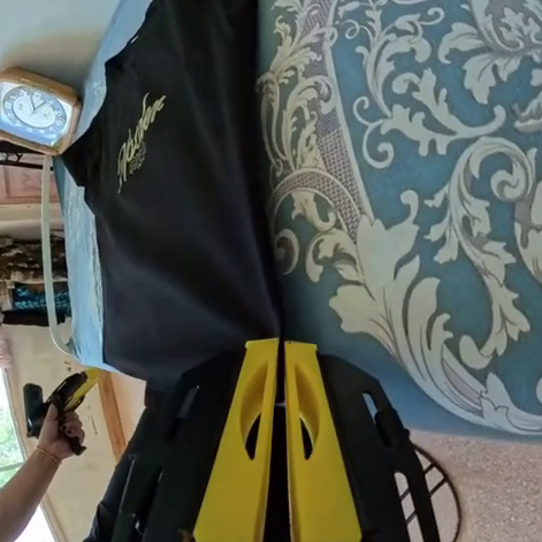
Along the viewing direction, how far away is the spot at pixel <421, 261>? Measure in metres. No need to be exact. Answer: Looks like 0.15 m.
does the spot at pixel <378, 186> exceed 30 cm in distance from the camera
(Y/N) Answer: N
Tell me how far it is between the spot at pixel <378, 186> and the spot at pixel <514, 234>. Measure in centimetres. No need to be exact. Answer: About 8 cm, straight-line.
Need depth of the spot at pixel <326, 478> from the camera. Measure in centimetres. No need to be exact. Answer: 6 cm.
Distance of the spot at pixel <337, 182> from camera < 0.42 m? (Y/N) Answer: Y
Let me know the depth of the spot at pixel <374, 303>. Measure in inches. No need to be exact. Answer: Depth: 7 in.
